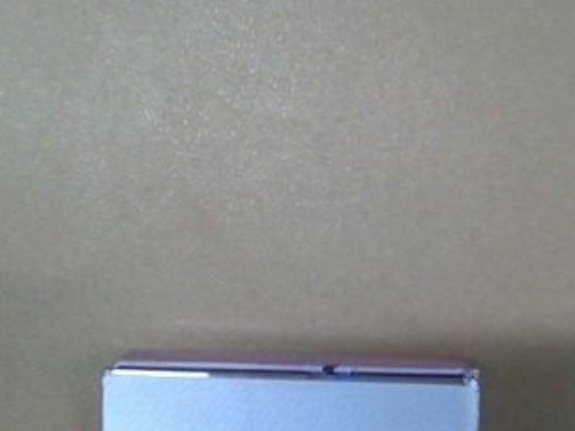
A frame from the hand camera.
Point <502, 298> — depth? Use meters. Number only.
0.150
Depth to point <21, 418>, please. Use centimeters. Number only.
16.9
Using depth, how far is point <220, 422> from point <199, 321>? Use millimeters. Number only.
29
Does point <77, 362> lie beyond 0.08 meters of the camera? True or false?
true
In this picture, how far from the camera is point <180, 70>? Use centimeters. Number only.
16.6
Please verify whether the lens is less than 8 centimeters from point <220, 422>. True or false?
false
